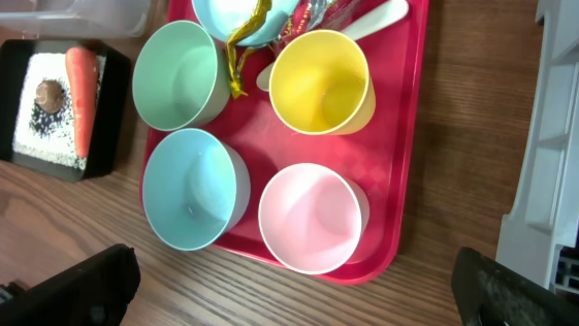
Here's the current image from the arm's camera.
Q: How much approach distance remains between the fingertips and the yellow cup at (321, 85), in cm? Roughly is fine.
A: ~22 cm
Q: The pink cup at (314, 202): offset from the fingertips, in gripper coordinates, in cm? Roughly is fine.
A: right 2 cm; down 11 cm; forward 18 cm
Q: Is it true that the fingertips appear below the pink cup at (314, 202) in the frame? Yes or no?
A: yes
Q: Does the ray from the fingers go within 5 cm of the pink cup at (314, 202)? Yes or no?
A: no
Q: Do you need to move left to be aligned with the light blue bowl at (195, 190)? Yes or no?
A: yes
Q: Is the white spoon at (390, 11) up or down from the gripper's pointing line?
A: up
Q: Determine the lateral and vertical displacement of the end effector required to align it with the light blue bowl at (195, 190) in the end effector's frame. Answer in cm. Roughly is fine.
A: left 11 cm; down 14 cm
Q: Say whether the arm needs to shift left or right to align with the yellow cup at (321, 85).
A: right
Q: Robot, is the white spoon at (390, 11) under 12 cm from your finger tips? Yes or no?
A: no
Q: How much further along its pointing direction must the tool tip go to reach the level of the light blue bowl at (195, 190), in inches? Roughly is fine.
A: ~10 in
